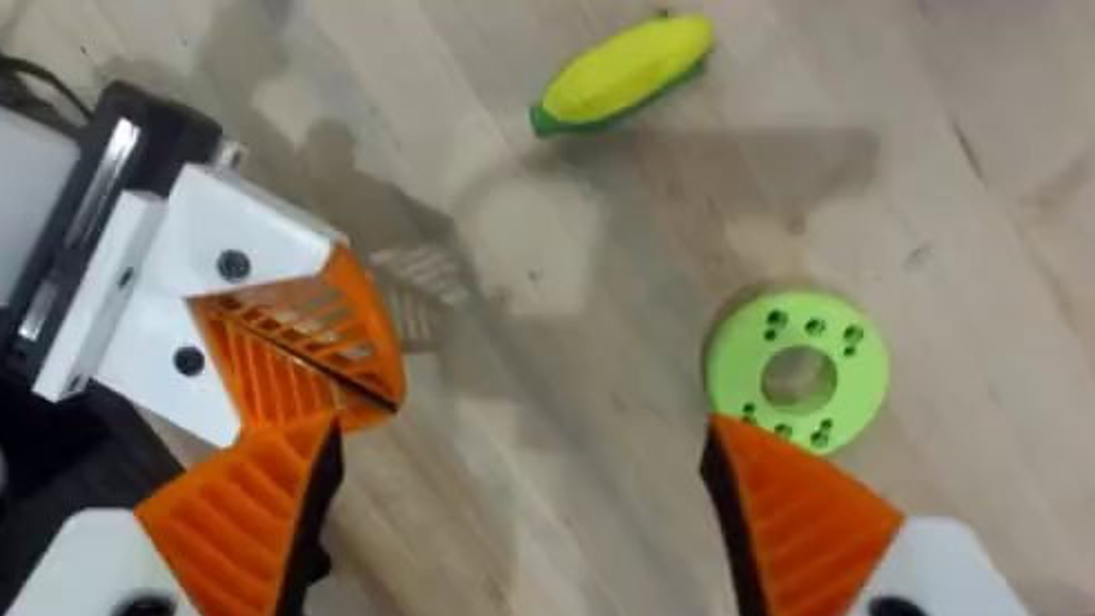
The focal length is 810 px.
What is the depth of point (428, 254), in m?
0.433
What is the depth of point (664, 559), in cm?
47.6
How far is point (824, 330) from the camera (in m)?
0.404
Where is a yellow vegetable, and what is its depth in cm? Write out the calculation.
Pixel: (624, 72)
Edges: (603, 42), (641, 107)
Size in the image = sqrt((641 - 603)^2 + (107 - 42)^2) = 75 px
True size ≈ 3.4 cm
Depth = focal length * true size / size in the image = 810 * 3.4 / 75 = 36.7 cm
